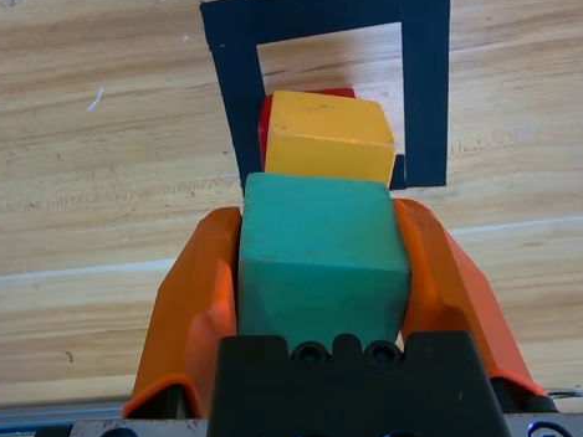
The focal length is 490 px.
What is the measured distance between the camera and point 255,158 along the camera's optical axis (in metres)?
0.238

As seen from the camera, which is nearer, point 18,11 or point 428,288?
point 428,288

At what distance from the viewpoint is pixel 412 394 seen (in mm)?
72

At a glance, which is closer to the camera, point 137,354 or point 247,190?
point 247,190

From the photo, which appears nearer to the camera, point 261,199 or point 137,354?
point 261,199

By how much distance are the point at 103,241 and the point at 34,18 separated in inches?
4.68

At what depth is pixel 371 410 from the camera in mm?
70

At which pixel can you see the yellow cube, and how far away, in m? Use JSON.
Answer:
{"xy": [330, 138], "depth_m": 0.144}

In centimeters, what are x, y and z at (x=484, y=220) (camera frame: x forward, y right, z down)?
(25.6, 10.0, 0.1)

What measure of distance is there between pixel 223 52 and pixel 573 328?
257 mm

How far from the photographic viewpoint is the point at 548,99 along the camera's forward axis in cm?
22.0

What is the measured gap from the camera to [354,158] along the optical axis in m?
0.146

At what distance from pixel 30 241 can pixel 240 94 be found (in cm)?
14.9

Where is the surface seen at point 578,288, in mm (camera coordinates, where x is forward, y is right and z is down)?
(280, 163, 40)

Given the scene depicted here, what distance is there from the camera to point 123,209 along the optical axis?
256mm

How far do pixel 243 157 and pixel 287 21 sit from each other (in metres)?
0.068

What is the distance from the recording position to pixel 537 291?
11.09 inches

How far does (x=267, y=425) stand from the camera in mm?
68

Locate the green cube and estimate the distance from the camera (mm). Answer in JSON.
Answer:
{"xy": [320, 265], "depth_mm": 113}
